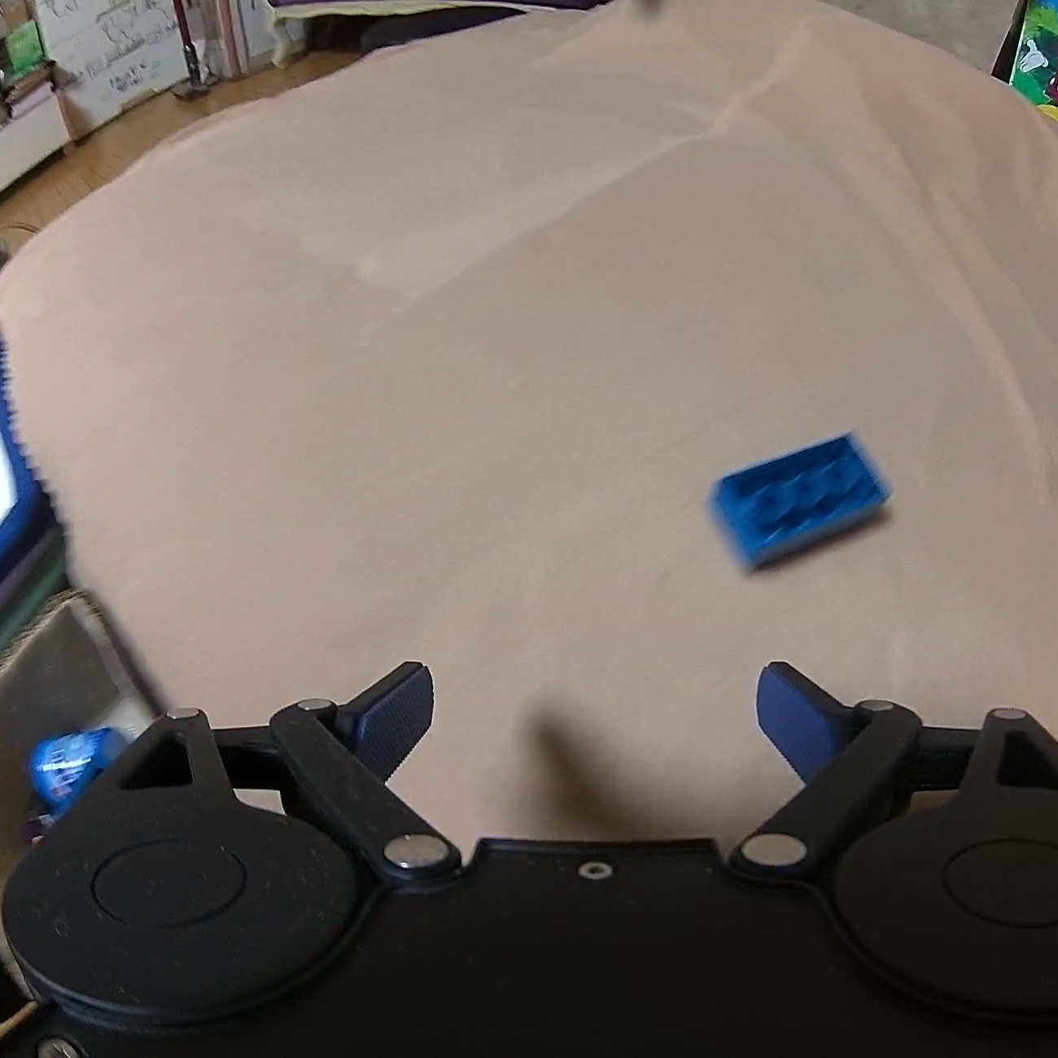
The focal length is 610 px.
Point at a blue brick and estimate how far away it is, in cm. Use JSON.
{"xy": [799, 499], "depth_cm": 20.8}
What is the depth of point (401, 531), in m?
0.228
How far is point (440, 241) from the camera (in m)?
0.311
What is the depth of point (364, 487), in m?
0.237
